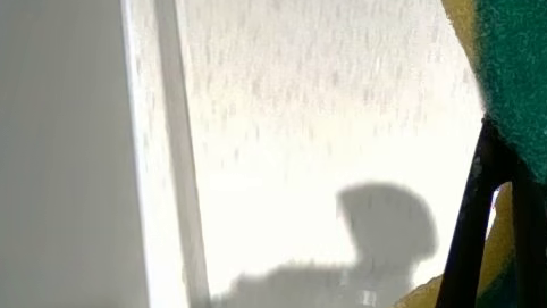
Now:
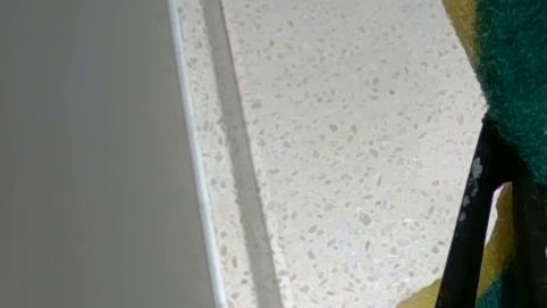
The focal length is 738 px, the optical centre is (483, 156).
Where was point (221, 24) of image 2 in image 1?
[184, 124]
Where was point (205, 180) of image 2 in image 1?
out of view
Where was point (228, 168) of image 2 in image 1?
out of view
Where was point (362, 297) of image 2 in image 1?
out of view
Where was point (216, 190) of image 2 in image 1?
out of view
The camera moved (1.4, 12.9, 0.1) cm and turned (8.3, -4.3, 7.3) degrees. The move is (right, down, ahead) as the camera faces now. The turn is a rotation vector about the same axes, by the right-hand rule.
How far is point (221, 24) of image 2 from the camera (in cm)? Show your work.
In image 1: (184, 124)
Lens distortion: small
Without the rotation = (184, 124) rotated by (-8.3, 4.3, -7.3) degrees = (250, 265)
Disparity in y = 265 - 24 = 241 px
Pixels from centre = 265 - 156 = 109 px
Depth = (focal length * move down - pixels from centre * move ahead) / disparity = (738 * 12.9 - 109 * 0.1) / 241 = (9520.2 - 10.9) / 241 = 9509.3 / 241 = 39.5 cm
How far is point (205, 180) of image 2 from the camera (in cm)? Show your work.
In image 1: out of view, so can't triangulate
Estimated depth ~ 30.9 cm
